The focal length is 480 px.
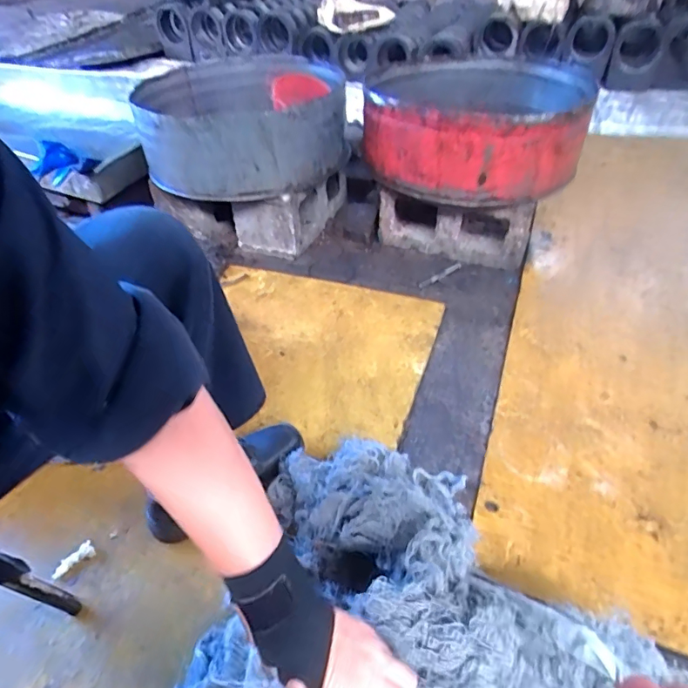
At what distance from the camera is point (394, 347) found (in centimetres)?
104.3

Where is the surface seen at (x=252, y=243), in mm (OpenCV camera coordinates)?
(-254, -281, 1354)

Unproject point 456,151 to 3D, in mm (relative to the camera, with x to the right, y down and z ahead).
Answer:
(243, -414, 1044)

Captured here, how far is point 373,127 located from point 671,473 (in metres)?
0.972

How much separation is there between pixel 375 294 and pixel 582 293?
1.556ft

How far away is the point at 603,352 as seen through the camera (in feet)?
3.249

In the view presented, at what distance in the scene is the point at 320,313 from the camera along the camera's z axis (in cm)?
114.6

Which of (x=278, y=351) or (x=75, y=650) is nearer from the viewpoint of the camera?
(x=75, y=650)

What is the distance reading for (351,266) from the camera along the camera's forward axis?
1.323 meters

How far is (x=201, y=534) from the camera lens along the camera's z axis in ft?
1.150

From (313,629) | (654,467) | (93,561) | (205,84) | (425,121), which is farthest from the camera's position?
(205,84)

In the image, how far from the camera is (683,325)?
3.358ft

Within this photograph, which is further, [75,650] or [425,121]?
[425,121]

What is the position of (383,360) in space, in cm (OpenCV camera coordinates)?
(8.3, 3.6, 101.7)

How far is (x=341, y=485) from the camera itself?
73.9 centimetres

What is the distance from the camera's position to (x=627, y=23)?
6.962 feet

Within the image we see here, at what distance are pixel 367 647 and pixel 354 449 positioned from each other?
1.331ft

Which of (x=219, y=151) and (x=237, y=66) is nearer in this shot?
(x=219, y=151)

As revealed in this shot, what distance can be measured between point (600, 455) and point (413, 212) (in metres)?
0.849

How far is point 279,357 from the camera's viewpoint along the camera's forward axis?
3.428 feet

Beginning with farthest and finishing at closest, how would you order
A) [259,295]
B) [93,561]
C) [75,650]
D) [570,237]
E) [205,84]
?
[205,84] → [570,237] → [259,295] → [93,561] → [75,650]

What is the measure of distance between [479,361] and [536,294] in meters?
0.245

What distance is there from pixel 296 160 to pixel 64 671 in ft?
3.545
